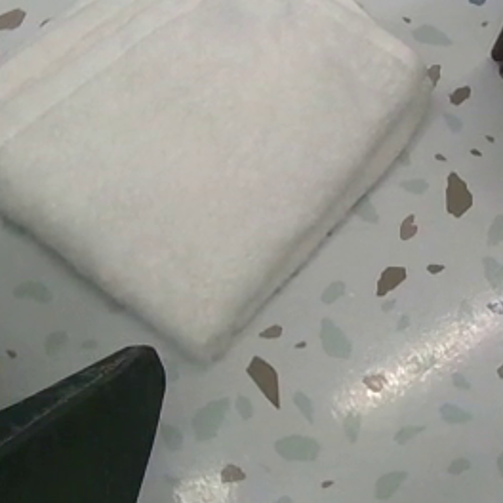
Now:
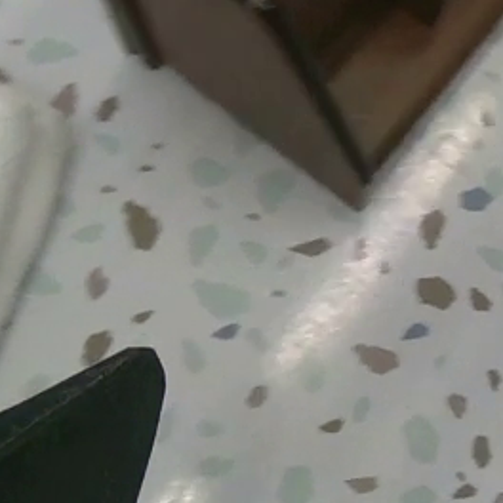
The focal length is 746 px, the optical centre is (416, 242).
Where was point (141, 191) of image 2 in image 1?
[466, 169]
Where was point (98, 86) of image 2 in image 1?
[457, 74]
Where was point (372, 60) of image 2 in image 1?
out of view
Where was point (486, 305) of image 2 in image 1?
out of view
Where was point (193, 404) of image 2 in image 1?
[453, 355]
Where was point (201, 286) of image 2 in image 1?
[489, 262]
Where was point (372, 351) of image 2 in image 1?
out of view
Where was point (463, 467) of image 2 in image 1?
out of view
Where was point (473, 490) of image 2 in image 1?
out of view
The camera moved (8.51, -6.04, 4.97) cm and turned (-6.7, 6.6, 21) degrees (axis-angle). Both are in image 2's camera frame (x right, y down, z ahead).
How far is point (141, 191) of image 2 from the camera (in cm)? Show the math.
Match in image 1: (466, 169)
Lens distortion: small
Without the rotation = (466, 169) rotated by (6.7, -6.6, -21) degrees = (336, 84)
Disparity in x = 336 - 141 = 195 px
Pixels from centre = 336 - 416 = -80 px
Depth = (focal length * move right - pixels from centre * move ahead) / disparity = (746 * 8.51 - (-80) * 4.97) / 195 = (6348.46 - (-397.6)) / 195 = 6746.06 / 195 = 34.6 cm
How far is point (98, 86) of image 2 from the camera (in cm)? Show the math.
Match in image 1: (457, 74)
Lens distortion: small
Without the rotation = (457, 74) rotated by (6.7, -6.6, -21) degrees = (291, -8)
Disparity in x = 291 - 98 = 193 px
Pixels from centre = 291 - 416 = -125 px
Depth = (focal length * move right - pixels from centre * move ahead) / disparity = (746 * 8.51 - (-125) * 4.97) / 193 = (6348.46 - (-621.25)) / 193 = 6969.71 / 193 = 36.1 cm
